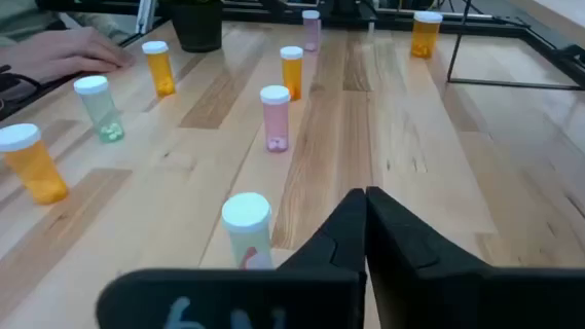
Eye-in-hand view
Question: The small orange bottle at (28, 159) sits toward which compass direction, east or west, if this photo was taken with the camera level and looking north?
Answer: west

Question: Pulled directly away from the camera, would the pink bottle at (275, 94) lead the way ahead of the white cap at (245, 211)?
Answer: yes

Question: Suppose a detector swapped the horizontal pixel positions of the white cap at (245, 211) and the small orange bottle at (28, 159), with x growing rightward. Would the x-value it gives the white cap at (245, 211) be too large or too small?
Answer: too small

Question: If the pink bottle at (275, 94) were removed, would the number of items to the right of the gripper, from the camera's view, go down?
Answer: no

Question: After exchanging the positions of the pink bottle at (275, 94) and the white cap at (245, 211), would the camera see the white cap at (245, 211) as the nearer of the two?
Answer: no

